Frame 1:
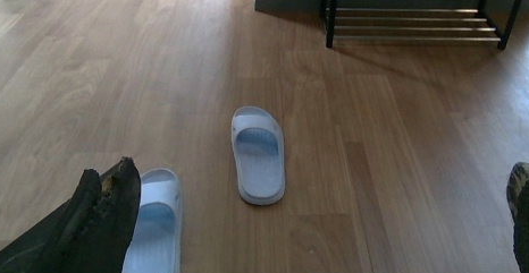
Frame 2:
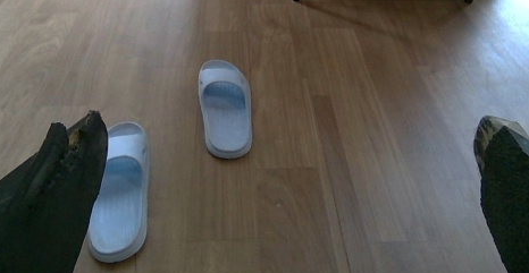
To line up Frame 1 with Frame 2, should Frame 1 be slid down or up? up
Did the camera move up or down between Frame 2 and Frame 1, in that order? up
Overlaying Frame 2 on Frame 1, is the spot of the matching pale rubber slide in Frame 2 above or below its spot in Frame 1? above
